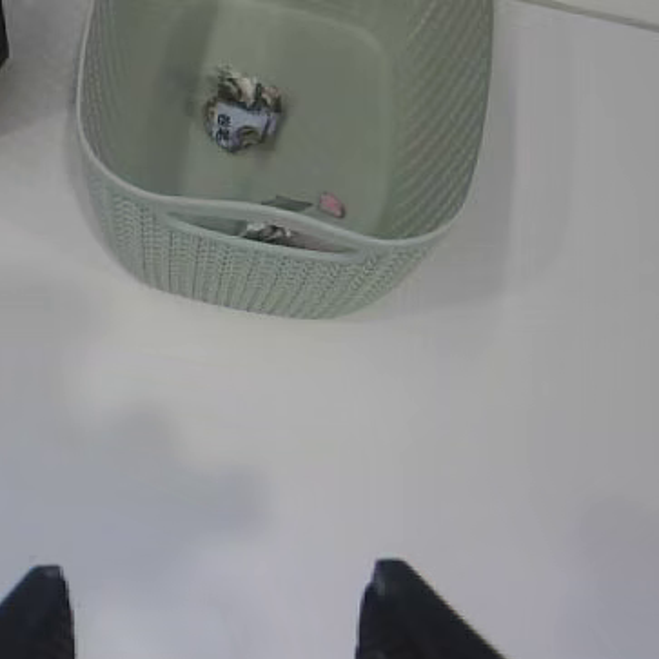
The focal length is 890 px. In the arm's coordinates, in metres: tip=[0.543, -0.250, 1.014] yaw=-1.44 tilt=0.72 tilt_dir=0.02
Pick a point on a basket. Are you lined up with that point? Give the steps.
Basket: pixel (382, 80)
Going straight down, the gripper lands at: (142, 636)
Offset right in the image ≈ 0.118 m
Offset up in the image ≈ 0.272 m
Image right, in the arm's axes = (cos(yaw), sin(yaw)) = (cos(-1.44), sin(-1.44)) = (0.130, -0.991)
Image up, in the arm's axes = (-sin(yaw), cos(yaw)) = (0.991, 0.130)
Move = offset right × image right + offset up × image up = 0.118 × (0.130, -0.991) + 0.272 × (0.991, 0.130) = (0.285, -0.082) m
New position = tip + move = (0.543, -0.250) + (0.285, -0.082) = (0.828, -0.332) m
Length of the move = √(0.285² + (-0.082)²) = 0.297 m
Lined up (within 0.02 m)? 0.297 ≥ 0.02, so no
